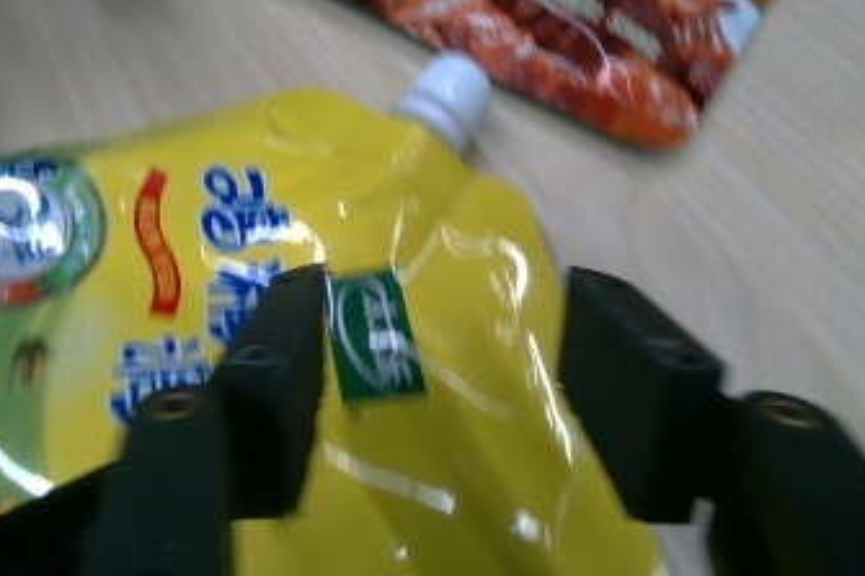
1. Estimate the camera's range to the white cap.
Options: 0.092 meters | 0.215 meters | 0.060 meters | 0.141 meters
0.141 meters
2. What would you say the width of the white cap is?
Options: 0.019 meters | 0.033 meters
0.019 meters
